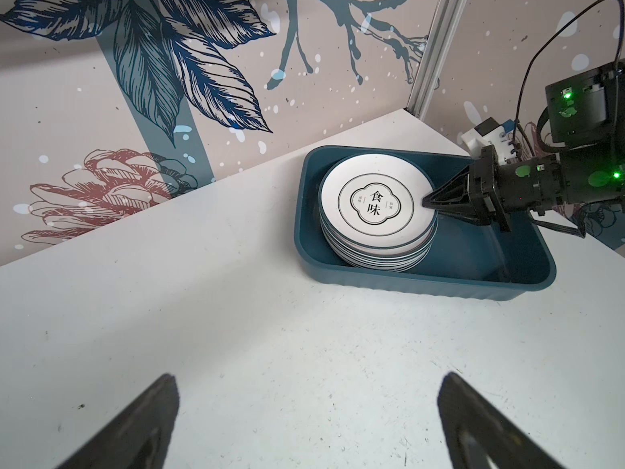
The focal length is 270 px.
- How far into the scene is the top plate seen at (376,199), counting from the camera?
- 44.6 cm
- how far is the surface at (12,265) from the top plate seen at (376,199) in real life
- 57.1 cm
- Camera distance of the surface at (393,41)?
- 58.9 cm
